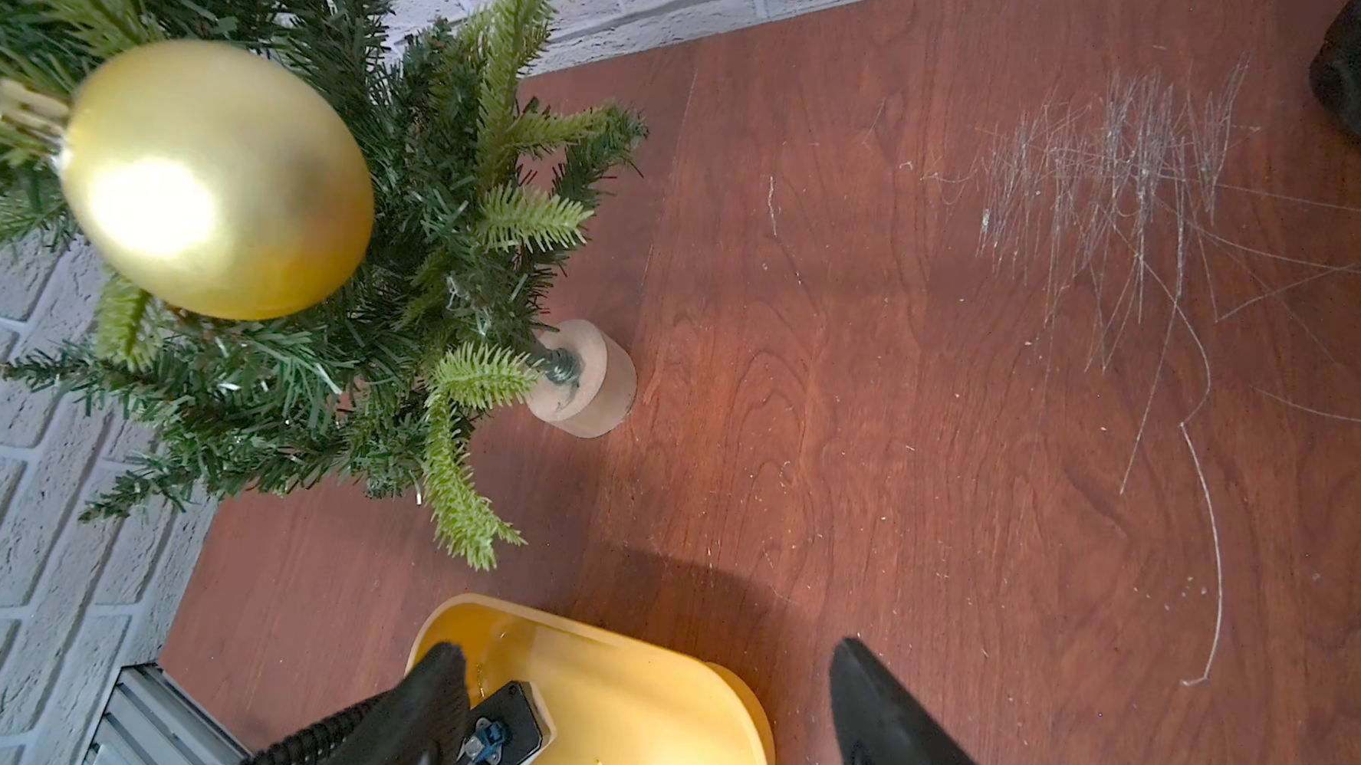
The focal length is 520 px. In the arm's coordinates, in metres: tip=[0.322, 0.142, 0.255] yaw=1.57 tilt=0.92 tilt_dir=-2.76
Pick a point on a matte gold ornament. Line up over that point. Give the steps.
Matte gold ornament: at (216, 181)
Spot straight below the gripper: (835, 619)
Offset right in the picture ≈ -0.068 m
Offset up in the picture ≈ 0.084 m
Picture right, in the arm's axes = (cos(yaw), sin(yaw)) = (cos(1.57), sin(1.57)) = (0.001, 1.000)
Picture up, in the arm's axes = (-sin(yaw), cos(yaw)) = (-1.000, 0.001)
Move = offset right × picture right + offset up × picture up = -0.068 × (0.001, 1.000) + 0.084 × (-1.000, 0.001) = (-0.084, -0.068) m
New position = tip + move = (0.322, 0.142) + (-0.084, -0.068) = (0.238, 0.074) m
Distance to move = √((-0.084)² + (-0.068)²) = 0.108 m
Lined up to begin with (within 0.02 m)? 0.108 ≥ 0.02, so no
